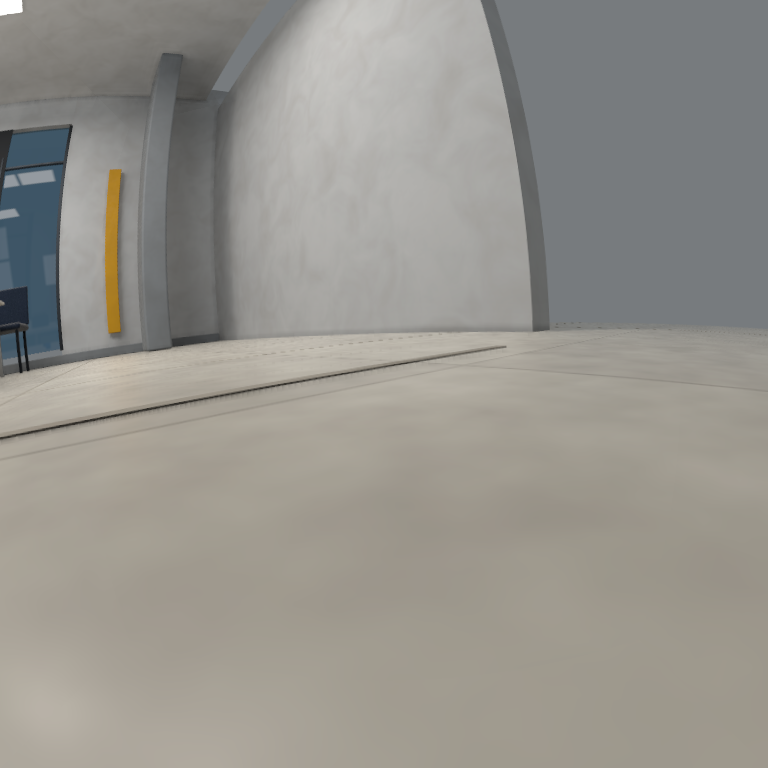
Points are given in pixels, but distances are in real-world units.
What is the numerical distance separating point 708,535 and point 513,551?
0.077m

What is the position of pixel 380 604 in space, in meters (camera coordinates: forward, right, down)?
(0.095, -0.001, 0.063)

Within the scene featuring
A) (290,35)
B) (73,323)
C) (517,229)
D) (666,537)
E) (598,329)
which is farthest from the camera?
(73,323)

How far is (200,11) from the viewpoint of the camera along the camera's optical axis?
2384 millimetres

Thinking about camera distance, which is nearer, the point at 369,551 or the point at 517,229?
the point at 369,551

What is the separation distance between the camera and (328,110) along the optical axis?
2366 mm

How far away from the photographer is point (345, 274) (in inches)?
98.76

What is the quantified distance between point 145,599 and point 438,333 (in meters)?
1.792

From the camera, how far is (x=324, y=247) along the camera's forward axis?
2658 millimetres

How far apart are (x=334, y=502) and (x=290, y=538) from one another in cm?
3.3

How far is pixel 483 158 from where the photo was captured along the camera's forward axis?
1.534 metres

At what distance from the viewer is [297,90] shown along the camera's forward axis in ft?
8.731

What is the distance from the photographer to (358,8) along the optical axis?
1886 mm

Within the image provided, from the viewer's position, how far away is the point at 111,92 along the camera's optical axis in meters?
3.261

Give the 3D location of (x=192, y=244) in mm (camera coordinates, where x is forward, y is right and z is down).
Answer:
(4662, -2733, -1991)

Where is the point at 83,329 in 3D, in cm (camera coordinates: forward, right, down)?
(379.9, -391.8, -71.1)

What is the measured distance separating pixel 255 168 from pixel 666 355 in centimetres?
417.3

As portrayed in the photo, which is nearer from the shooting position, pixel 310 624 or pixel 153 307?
pixel 310 624

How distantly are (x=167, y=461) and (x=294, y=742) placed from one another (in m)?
0.213

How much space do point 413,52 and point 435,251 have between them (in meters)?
1.333

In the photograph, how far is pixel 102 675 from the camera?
0.185ft

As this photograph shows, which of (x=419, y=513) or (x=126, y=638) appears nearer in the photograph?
(x=126, y=638)

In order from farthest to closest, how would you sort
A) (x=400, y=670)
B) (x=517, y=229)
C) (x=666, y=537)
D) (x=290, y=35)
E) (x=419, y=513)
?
(x=290, y=35)
(x=517, y=229)
(x=419, y=513)
(x=666, y=537)
(x=400, y=670)
